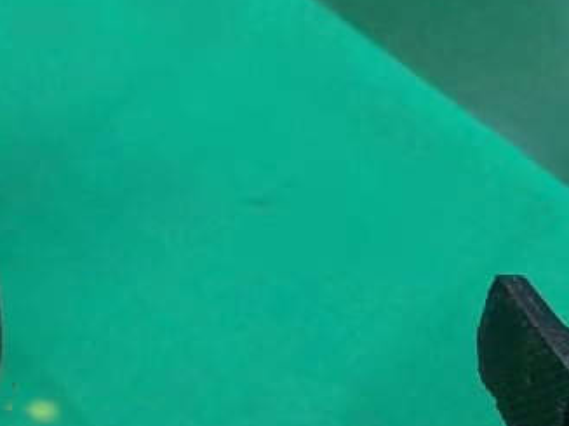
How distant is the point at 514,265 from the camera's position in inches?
19.80

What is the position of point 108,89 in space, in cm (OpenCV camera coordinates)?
(-13.4, -9.3, 56.8)

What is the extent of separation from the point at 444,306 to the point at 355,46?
0.661 ft

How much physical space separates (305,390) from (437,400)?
8.1 centimetres

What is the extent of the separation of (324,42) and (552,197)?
0.192 meters

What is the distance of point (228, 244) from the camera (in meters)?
0.518

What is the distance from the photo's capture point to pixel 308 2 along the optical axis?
0.583 meters

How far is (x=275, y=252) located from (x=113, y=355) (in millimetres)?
129

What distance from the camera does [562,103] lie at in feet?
1.780

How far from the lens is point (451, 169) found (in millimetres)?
528

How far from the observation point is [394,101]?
0.549 meters

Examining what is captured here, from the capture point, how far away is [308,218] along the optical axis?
20.53 inches

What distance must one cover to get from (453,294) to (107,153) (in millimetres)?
261

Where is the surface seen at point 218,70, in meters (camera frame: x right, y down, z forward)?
(-0.051, -0.105, 0.568)

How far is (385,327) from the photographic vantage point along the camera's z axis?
49.2 cm

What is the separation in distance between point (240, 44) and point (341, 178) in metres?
0.132

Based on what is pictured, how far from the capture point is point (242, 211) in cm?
52.6

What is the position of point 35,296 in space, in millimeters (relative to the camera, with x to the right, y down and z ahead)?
(-174, 58, 512)
